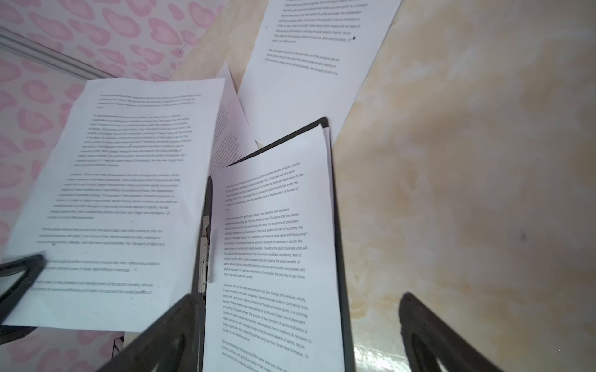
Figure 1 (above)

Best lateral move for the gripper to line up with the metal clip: left.
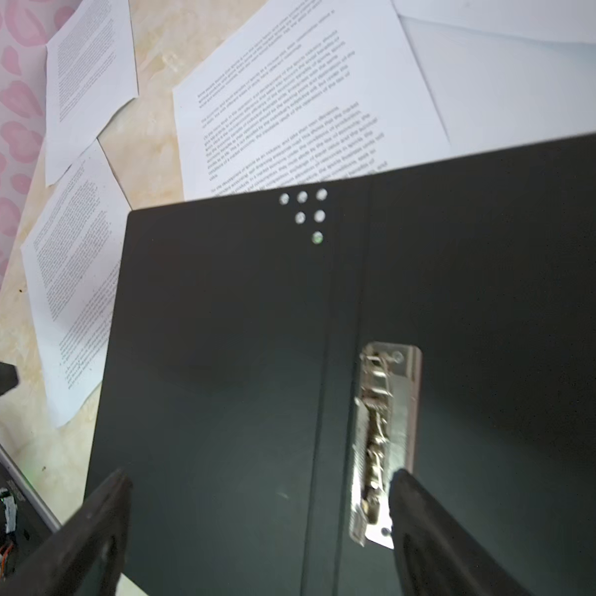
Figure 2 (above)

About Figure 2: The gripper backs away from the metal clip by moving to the left.
